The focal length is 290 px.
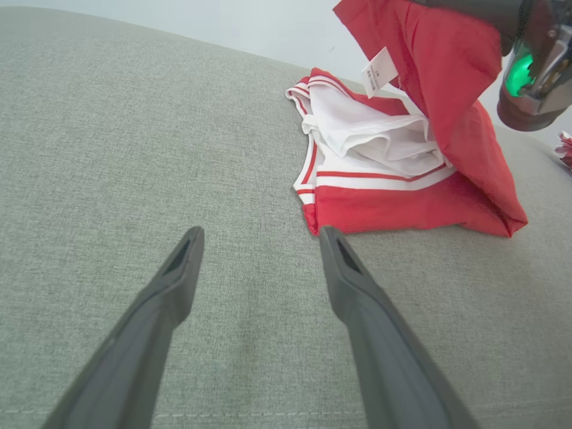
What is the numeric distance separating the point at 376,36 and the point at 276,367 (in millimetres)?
234

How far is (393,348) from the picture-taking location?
0.212 ft

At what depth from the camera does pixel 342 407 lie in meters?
0.139

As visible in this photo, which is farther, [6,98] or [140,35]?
[140,35]

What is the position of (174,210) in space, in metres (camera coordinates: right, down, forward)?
(-0.067, -0.003, 0.170)

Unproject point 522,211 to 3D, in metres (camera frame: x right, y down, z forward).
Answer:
(0.195, -0.003, 0.252)

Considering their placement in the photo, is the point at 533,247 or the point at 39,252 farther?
the point at 533,247

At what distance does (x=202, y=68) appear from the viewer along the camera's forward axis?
296 mm

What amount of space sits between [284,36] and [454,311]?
1.904ft

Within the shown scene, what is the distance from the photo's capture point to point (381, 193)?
21.4 centimetres

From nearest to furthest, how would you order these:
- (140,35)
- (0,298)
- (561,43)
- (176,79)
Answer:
(0,298) → (561,43) → (176,79) → (140,35)

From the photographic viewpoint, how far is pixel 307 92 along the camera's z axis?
0.958 feet

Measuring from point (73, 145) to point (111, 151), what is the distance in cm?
2.4

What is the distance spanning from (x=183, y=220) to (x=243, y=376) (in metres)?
0.092

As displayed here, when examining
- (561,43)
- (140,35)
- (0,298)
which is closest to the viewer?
(0,298)

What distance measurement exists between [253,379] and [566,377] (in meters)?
0.213

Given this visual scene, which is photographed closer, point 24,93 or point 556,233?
point 24,93

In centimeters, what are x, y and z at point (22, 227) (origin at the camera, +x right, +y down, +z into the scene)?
(-13.6, 0.7, 13.4)

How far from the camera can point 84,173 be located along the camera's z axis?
16.5 cm

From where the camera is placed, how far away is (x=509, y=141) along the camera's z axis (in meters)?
0.470

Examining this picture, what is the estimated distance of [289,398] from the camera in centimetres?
13.4

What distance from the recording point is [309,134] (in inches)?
10.21

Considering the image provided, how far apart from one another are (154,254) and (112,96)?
0.479 feet
